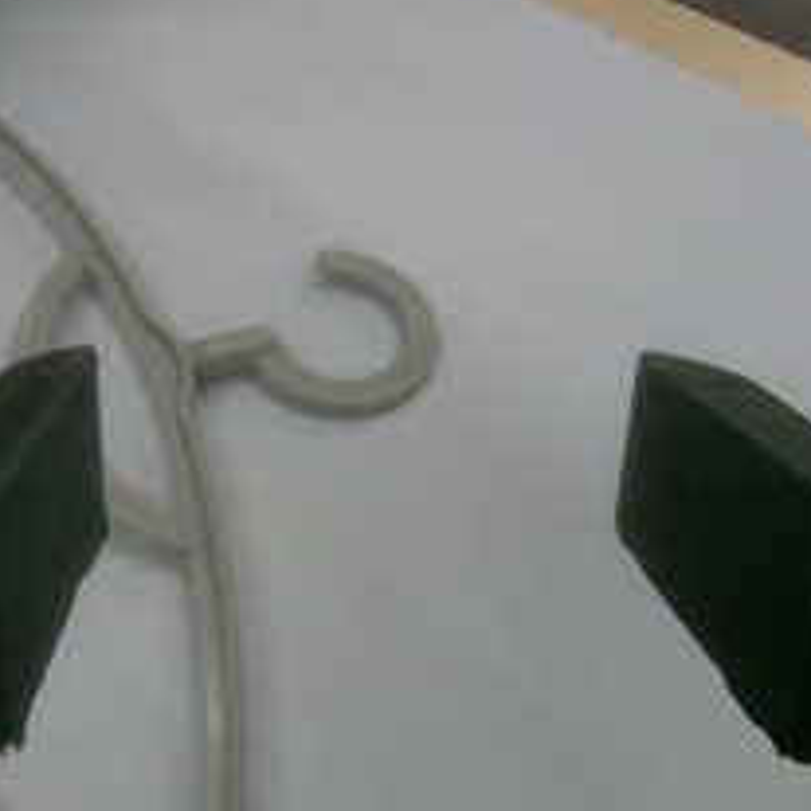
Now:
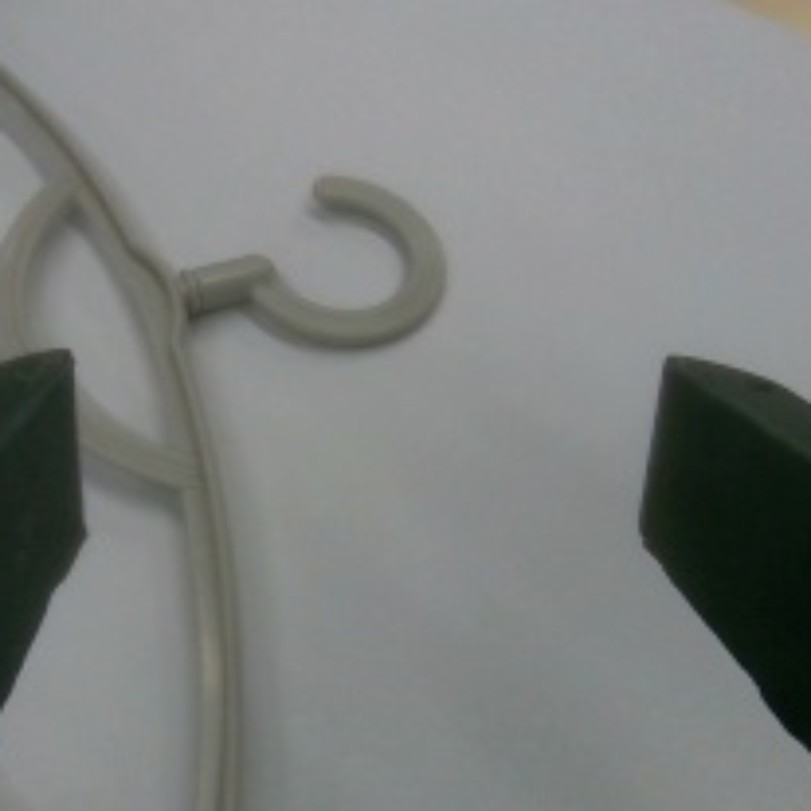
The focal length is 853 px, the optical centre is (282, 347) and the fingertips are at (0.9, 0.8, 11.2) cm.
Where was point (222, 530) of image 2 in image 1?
[226, 589]
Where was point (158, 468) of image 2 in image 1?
[167, 530]
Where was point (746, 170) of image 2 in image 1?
[725, 242]
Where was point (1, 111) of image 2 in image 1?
[22, 182]
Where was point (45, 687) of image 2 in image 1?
[59, 740]
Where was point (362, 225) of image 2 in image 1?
[361, 296]
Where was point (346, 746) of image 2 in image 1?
[343, 794]
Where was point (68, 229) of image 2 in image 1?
[84, 298]
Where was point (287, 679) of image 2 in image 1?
[288, 732]
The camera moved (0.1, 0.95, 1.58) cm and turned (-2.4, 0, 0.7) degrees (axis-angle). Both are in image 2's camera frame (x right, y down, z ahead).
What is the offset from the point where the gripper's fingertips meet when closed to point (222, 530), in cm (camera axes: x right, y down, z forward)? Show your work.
Same point in image 1: (226, 589)
Lens distortion: small, but the parallax is too slight for a reliable depth
Depth by eye ≈ 20.2 cm
Right of the camera = (x − centre x) × depth / focal length = (222 − 282) × 20.2 / 853 = -1.4 cm
Down from the camera = (y − centre y) × depth / focal length = (530 − 347) × 20.2 / 853 = 4.3 cm
From the fingertips = (right, down, depth) − fingertips = (-1.4, 4.3, 20.2) − (0.9, 0.8, 11.2) = (-2.3, 3.5, 9.0) cm
If I closed now, would that point be between the fingertips? no
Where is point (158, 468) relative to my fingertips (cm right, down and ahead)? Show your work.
Same point in image 1: (167, 530)
Lens distortion: small
With the camera's turn undone = (167, 530) rotated by (2.4, 0, -0.7) degrees = (170, 494)
Shift in y = 494 − 468 = 26 px
Pixels from centre = 494 − 347 = 147 px
Depth = (focal length × move down − pixels from centre × move ahead) / shift = (853 × 0.95 − 147 × 1.58) / 26 = (810.35 − 232.26) / 26 = 578.09 / 26 = 22.2 cm
Right of the camera = (x − centre x) × depth / focal length = (158 − 282) × 22.2 / 853 = -3.2 cm
Down from the camera = (y − centre y) × depth / focal length = (468 − 347) × 22.2 / 853 = 3.1 cm
From the fingertips = (right, down, depth) − fingertips = (-3.2, 3.1, 22.2) − (0.9, 0.8, 11.2) = (-4.1, 2.3, 11.0) cm
If I closed now, would that point be between the fingertips? no
